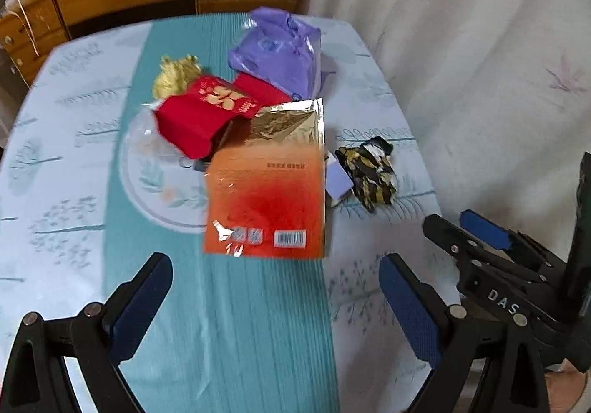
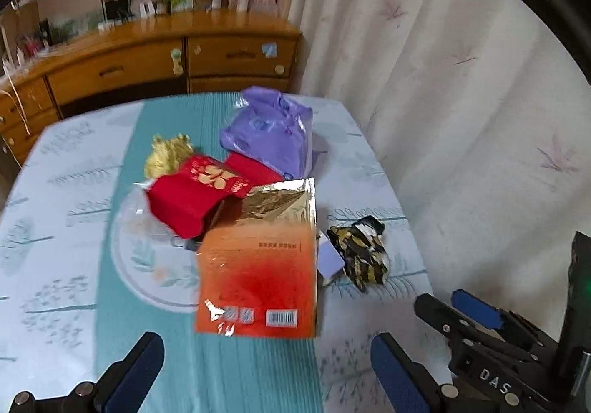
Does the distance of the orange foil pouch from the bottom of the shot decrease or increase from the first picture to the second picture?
Decrease.
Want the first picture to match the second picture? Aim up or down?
Up.
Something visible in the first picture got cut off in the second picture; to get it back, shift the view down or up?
Down.
